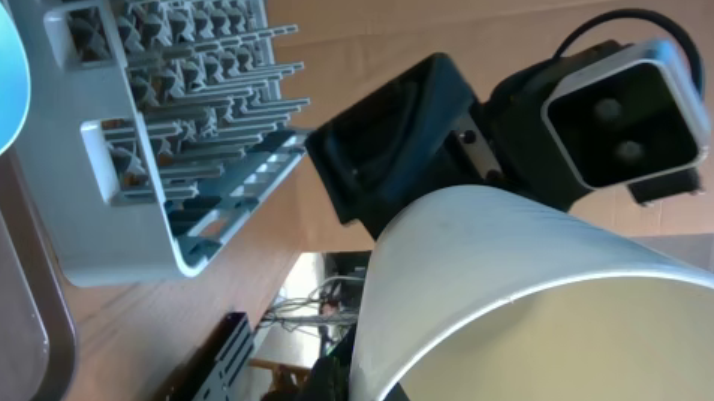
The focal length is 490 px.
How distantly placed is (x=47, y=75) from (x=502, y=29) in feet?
2.317

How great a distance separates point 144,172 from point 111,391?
0.209m

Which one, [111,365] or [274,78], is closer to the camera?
[111,365]

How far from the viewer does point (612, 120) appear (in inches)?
7.19

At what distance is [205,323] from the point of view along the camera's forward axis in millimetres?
576

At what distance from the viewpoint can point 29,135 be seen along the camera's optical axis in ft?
1.082

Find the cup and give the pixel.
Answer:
(565, 343)

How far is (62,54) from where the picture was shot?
30.8 centimetres

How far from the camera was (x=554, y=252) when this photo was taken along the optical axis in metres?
0.084

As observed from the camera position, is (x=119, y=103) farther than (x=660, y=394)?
Yes

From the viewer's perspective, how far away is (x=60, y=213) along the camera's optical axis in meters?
0.351

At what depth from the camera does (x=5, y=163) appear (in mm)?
323

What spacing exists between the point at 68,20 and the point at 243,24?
0.374m

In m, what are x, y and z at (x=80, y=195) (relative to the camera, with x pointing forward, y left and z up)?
(0.344, 0.201, 0.004)

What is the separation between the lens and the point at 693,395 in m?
0.116

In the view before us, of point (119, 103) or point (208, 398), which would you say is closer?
point (119, 103)

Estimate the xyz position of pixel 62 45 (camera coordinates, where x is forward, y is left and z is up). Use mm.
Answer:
(306, 190, 100)

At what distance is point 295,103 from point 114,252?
41.6 centimetres
